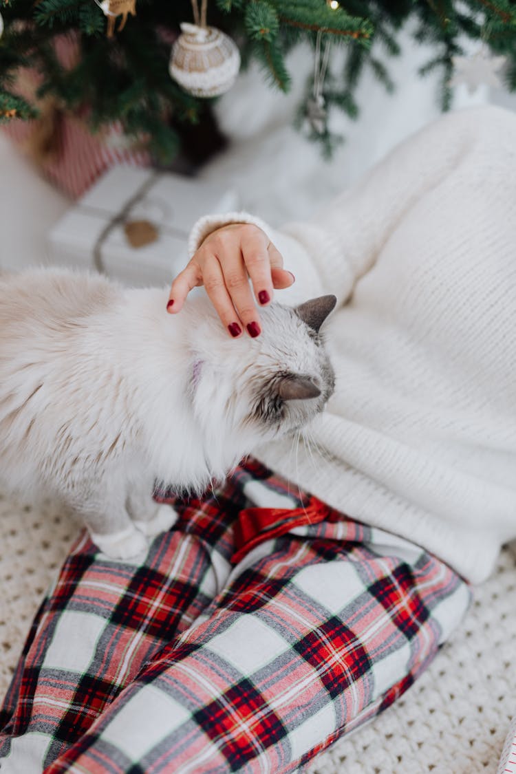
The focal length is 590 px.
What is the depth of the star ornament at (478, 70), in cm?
103.9
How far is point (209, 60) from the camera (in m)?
0.980
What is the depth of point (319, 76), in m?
1.153
